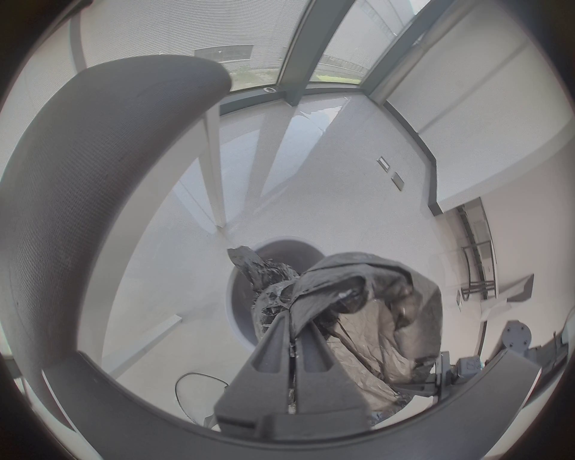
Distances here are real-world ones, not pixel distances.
Query: how far is it pixel (x=267, y=162) to pixel (x=407, y=183)
Tell me briefly.
Result: Approximately 1142 mm.
Query: As seen in the photo, which lies farther from the camera: pixel (x=194, y=283) or pixel (x=229, y=139)? Tell me briefly.
Result: I think pixel (x=229, y=139).
Query: What's the depth to pixel (x=390, y=232)? Tell me briefly.
Result: The camera is 764 mm from pixel (x=390, y=232).
Query: Can you tell how far pixel (x=206, y=275) is from the camera? Tell me briefly.
Result: Pixel (x=206, y=275) sits about 426 mm away.
Query: Of pixel (x=407, y=183) and pixel (x=169, y=130), which lies nearer to the camera? Tell me briefly.
Result: pixel (x=169, y=130)
Query: depth from camera for pixel (x=267, y=162)
Tell me briefly.
Result: Close to 614 mm.
